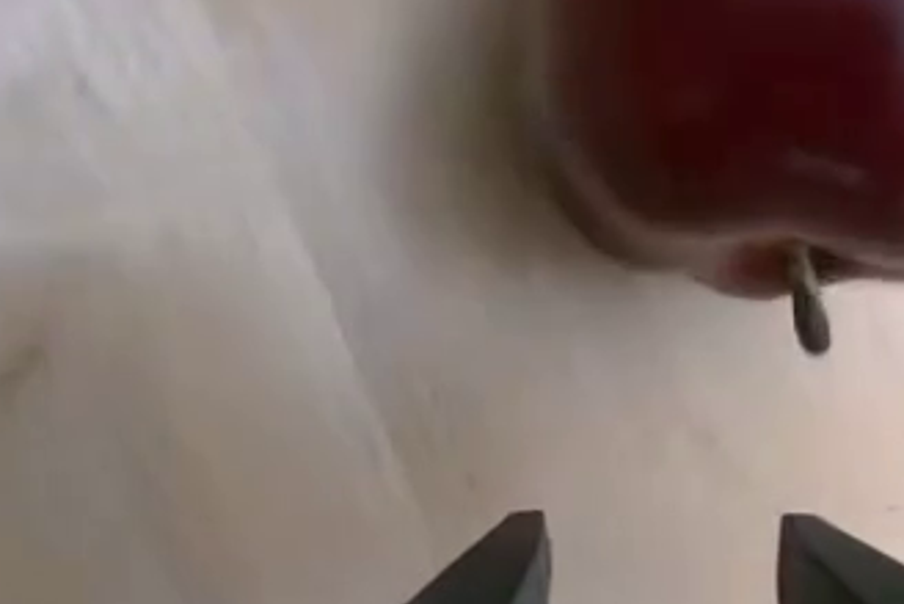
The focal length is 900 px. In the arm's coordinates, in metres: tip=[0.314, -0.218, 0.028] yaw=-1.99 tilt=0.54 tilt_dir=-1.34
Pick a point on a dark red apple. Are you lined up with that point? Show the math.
Dark red apple: pixel (828, 62)
Going straight down, the gripper lands at: (549, 503)
Offset right in the image ≈ 0.007 m
Offset up in the image ≈ 0.055 m
Image right, in the arm's axes = (cos(yaw), sin(yaw)) = (cos(-1.99), sin(-1.99)) = (-0.407, -0.913)
Image up, in the arm's axes = (-sin(yaw), cos(yaw)) = (0.913, -0.407)
Move = offset right · image right + offset up · image up = 0.007 · (-0.407, -0.913) + 0.055 · (0.913, -0.407) = (0.047, -0.029) m
New position = tip + move = (0.314, -0.218) + (0.047, -0.029) = (0.361, -0.247) m
Distance to move = √(0.047² + (-0.029)²) = 0.055 m
Lined up (within 0.02 m)? 0.055 ≥ 0.02, so no
